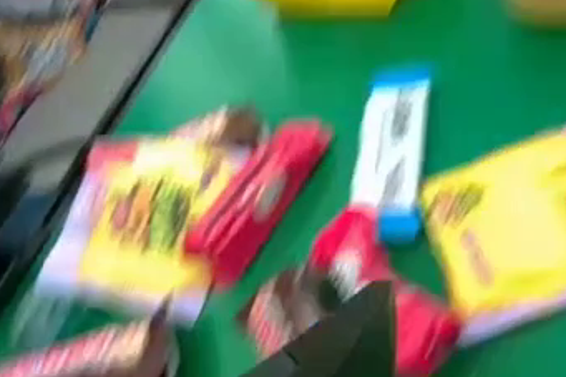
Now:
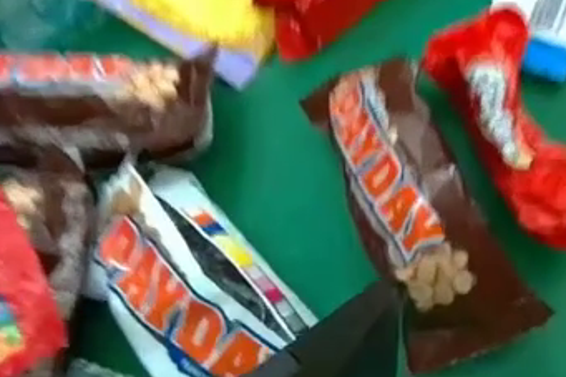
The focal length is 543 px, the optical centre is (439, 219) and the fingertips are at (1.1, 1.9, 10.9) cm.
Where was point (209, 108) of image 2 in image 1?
[175, 342]
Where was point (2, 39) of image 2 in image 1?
[25, 342]
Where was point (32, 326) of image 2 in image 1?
out of view
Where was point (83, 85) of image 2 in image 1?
[83, 363]
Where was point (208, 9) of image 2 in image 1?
[156, 274]
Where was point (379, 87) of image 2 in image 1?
[275, 294]
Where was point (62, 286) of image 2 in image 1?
out of view
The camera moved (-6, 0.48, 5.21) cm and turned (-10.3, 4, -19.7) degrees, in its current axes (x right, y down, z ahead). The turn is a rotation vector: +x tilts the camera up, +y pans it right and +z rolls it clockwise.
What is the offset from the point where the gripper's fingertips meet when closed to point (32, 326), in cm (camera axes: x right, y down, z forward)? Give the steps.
Same point in image 1: out of view, so can't triangulate
Estimated depth ≈ 12.6 cm
Right of the camera ≈ -9.6 cm
Down from the camera ≈ 2.5 cm
From the fingertips = (right, down, depth) - fingertips = (-9.6, 2.5, 12.6) - (1.1, 1.9, 10.9) = (-10.7, 0.6, 1.7) cm
If I closed now, would that point be between the fingertips? no
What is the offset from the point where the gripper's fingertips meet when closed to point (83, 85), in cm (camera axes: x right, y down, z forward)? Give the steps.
Same point in image 1: (83, 363)
Lens distortion: small
With the camera's turn undone = (83, 363) rotated by (10.3, -4, 19.7) degrees = (18, 130)
Shift in x = 18 - 83 = -65 px
Pixels from centre = 18 - 439 = -421 px
Depth = (focal length · move right - pixels from centre · move ahead) / shift = (543 · (-6) - (-421) · 5.21) / (-65) = (-3258 - (-2193.41)) / (-65) = -1064.59 / (-65) = 16.4 cm
Right of the camera = (x - centre x) · depth / focal length = (83 - 439) · 16.4 / 543 = -10.8 cm
Down from the camera = (y - centre y) · depth / focal length = (85 - 219) · 16.4 / 543 = -4.0 cm
From the fingertips = (right, down, depth) - fingertips = (-10.8, -4.0, 16.4) - (1.1, 1.9, 10.9) = (-11.9, -5.9, 5.5) cm
If I closed now, would that point be between the fingertips? no
